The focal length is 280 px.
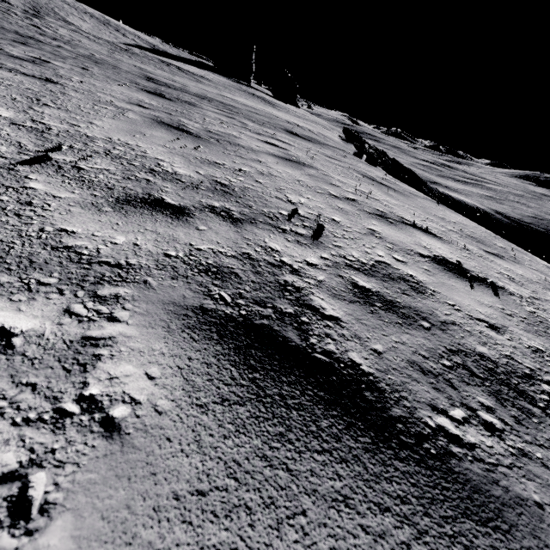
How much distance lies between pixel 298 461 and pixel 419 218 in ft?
13.1

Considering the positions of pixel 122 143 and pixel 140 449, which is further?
pixel 122 143

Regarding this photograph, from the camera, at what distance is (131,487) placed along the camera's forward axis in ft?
1.84

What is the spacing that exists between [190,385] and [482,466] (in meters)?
0.90

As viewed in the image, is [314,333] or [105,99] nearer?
[314,333]

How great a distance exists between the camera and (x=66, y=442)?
0.59m

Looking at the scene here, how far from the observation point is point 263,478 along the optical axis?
64 centimetres

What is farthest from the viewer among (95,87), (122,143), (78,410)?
(95,87)

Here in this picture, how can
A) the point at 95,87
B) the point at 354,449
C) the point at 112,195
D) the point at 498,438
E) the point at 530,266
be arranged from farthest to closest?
the point at 95,87
the point at 530,266
the point at 112,195
the point at 498,438
the point at 354,449

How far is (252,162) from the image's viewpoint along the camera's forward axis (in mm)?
3402

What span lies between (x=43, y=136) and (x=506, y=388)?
3330 mm

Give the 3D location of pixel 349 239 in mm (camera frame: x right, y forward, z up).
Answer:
(574, 2125, 276)

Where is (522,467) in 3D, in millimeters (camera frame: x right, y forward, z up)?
(775, 860, -603)

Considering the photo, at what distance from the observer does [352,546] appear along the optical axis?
0.58m

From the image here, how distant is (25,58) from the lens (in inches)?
225

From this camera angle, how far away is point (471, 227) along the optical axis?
202 inches

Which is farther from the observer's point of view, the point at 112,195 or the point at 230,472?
the point at 112,195

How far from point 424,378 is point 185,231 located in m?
1.33

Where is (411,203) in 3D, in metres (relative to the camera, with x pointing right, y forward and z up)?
(2.51, 5.07, 1.32)

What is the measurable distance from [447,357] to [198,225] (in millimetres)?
1439

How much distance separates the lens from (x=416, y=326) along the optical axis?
136cm

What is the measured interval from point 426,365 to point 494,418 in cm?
26

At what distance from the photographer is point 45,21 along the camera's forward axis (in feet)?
66.4
